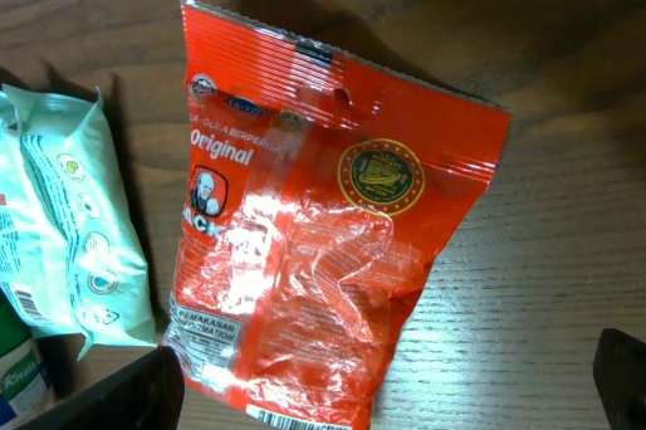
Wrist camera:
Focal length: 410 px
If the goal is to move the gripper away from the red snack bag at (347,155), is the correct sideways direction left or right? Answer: right
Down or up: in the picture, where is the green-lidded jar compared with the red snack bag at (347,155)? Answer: down
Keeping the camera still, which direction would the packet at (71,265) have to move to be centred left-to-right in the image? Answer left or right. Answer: right
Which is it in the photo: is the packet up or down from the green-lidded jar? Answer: up
